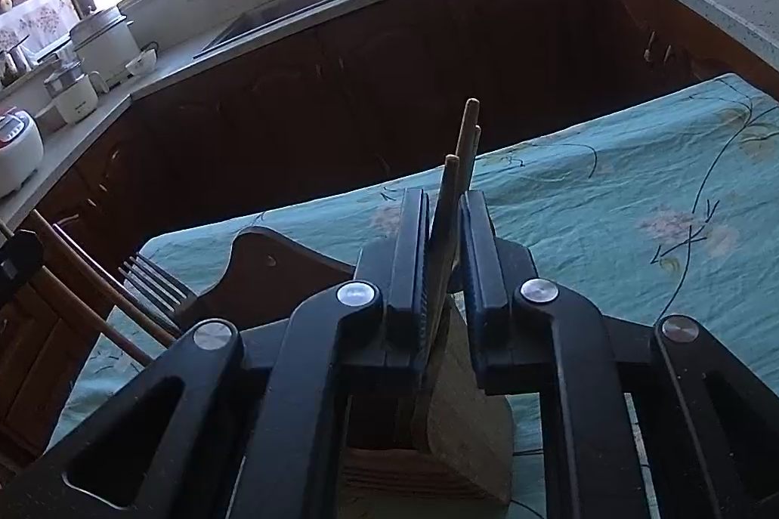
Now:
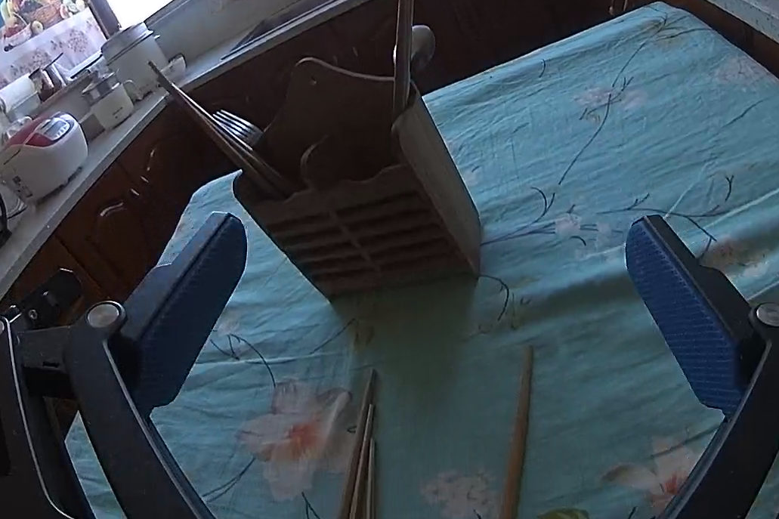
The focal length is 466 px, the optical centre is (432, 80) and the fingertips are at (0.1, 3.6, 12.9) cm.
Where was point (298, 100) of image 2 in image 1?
[250, 279]
